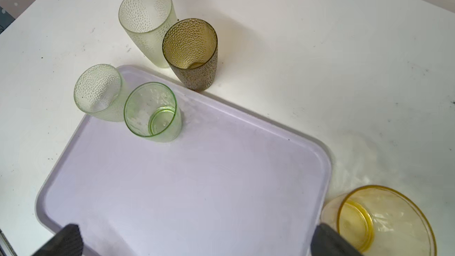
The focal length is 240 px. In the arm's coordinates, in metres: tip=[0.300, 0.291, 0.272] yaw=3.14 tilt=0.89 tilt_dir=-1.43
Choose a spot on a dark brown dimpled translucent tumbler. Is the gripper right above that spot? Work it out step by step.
Dark brown dimpled translucent tumbler: at (189, 41)
Where the gripper would land: (225, 217)
Gap right in the image ≈ -0.040 m
Gap up in the image ≈ 0.236 m
Image right, in the arm's axes = (cos(yaw), sin(yaw)) = (cos(3.14), sin(3.14)) = (-1.000, 0.002)
Image up, in the arm's axes = (-sin(yaw), cos(yaw)) = (-0.002, -1.000)
Move = gap right * image right + gap up * image up = -0.040 * (-1.000, 0.002) + 0.236 * (-0.002, -1.000) = (0.040, -0.236) m
Target = tip + move = (0.300, 0.291) + (0.040, -0.236) = (0.340, 0.055) m
Distance to move = sqrt(0.040^2 + (-0.236)^2) = 0.239 m
Lined up (within 0.02 m)? 0.239 >= 0.02, so no
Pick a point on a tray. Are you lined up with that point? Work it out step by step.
Tray: at (194, 214)
Where the gripper would land: (225, 217)
Gap right in the image ≈ -0.044 m
Gap up in the image ≈ 0.004 m
Image right, in the arm's axes = (cos(yaw), sin(yaw)) = (cos(3.14), sin(3.14)) = (-1.000, 0.002)
Image up, in the arm's axes = (-sin(yaw), cos(yaw)) = (-0.002, -1.000)
Move = gap right * image right + gap up * image up = -0.044 * (-1.000, 0.002) + 0.004 * (-0.002, -1.000) = (0.044, -0.004) m
Target = tip + move = (0.300, 0.291) + (0.044, -0.004) = (0.344, 0.287) m
Distance to move = sqrt(0.044^2 + (-0.004)^2) = 0.044 m
Lined up (within 0.02 m)? 0.044 >= 0.02, so no
